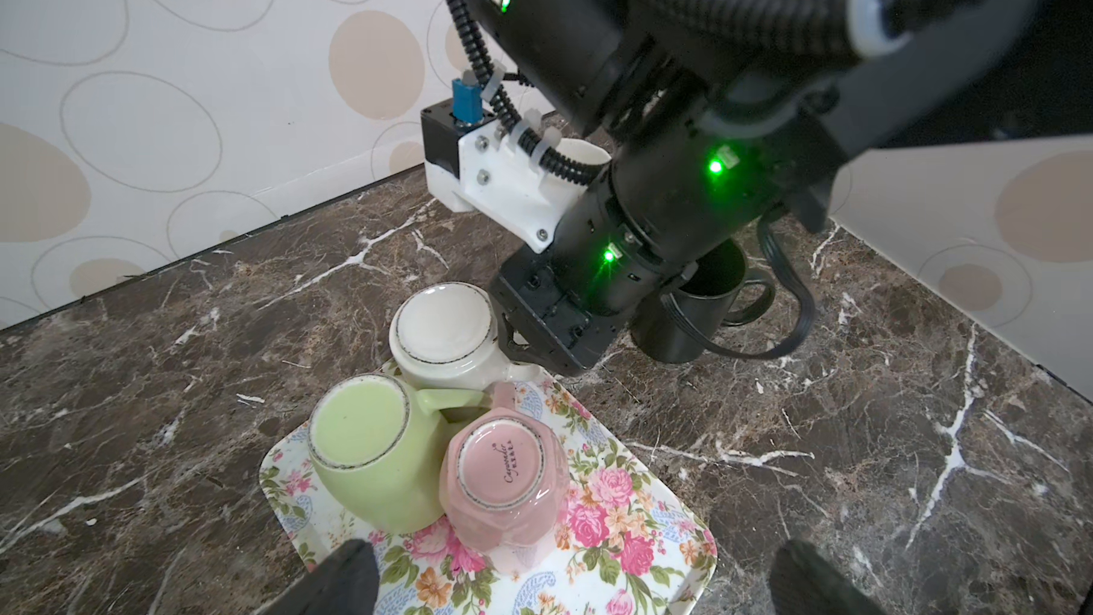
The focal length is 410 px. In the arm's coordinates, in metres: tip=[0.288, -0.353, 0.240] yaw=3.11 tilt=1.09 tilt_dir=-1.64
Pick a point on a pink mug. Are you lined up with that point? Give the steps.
Pink mug: pixel (504, 480)
Where the gripper would land if it went straight down: (554, 612)
Offset right in the image ≈ -0.031 m
Offset up in the image ≈ 0.051 m
Image right, in the arm's axes = (cos(yaw), sin(yaw)) = (cos(3.11), sin(3.11)) = (-1.000, 0.032)
Image up, in the arm's axes = (-sin(yaw), cos(yaw)) = (-0.032, -1.000)
Move = offset right · image right + offset up · image up = -0.031 · (-1.000, 0.032) + 0.051 · (-0.032, -1.000) = (0.029, -0.052) m
Target = tip + move = (0.288, -0.353) + (0.029, -0.052) = (0.317, -0.405) m
Length of the move = √(0.029² + (-0.052)²) = 0.060 m
Lined up (within 0.02 m)? 0.060 ≥ 0.02, so no
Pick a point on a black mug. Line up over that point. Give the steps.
Black mug: pixel (733, 274)
Where the gripper would land if it went straight down: (554, 612)
Offset right in the image ≈ 0.144 m
Offset up in the image ≈ 0.221 m
Image right, in the arm's axes = (cos(yaw), sin(yaw)) = (cos(3.11), sin(3.11)) = (-1.000, 0.032)
Image up, in the arm's axes = (-sin(yaw), cos(yaw)) = (-0.032, -1.000)
Move = offset right · image right + offset up · image up = 0.144 · (-1.000, 0.032) + 0.221 · (-0.032, -1.000) = (-0.151, -0.216) m
Target = tip + move = (0.288, -0.353) + (-0.151, -0.216) = (0.137, -0.569) m
Length of the move = √((-0.151)² + (-0.216)²) = 0.264 m
Already lined up (within 0.02 m)? 0.264 ≥ 0.02, so no
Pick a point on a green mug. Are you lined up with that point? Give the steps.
Green mug: pixel (380, 430)
Where the gripper would land if it went straight down: (554, 612)
Offset right in the image ≈ -0.105 m
Offset up in the image ≈ 0.078 m
Image right, in the arm's axes = (cos(yaw), sin(yaw)) = (cos(3.11), sin(3.11)) = (-1.000, 0.032)
Image up, in the arm's axes = (-sin(yaw), cos(yaw)) = (-0.032, -1.000)
Move = offset right · image right + offset up · image up = -0.105 · (-1.000, 0.032) + 0.078 · (-0.032, -1.000) = (0.103, -0.081) m
Target = tip + move = (0.288, -0.353) + (0.103, -0.081) = (0.391, -0.434) m
Length of the move = √(0.103² + (-0.081)²) = 0.131 m
Lined up (within 0.02 m)? 0.131 ≥ 0.02, so no
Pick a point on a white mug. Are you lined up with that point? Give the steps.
White mug: pixel (444, 327)
Where the gripper would land if it went straight down: (554, 612)
Offset right in the image ≈ -0.087 m
Offset up in the image ≈ 0.160 m
Image right, in the arm's axes = (cos(yaw), sin(yaw)) = (cos(3.11), sin(3.11)) = (-1.000, 0.032)
Image up, in the arm's axes = (-sin(yaw), cos(yaw)) = (-0.032, -1.000)
Move = offset right · image right + offset up · image up = -0.087 · (-1.000, 0.032) + 0.160 · (-0.032, -1.000) = (0.082, -0.163) m
Target = tip + move = (0.288, -0.353) + (0.082, -0.163) = (0.370, -0.516) m
Length of the move = √(0.082² + (-0.163)²) = 0.182 m
Lined up (within 0.02 m)? 0.182 ≥ 0.02, so no
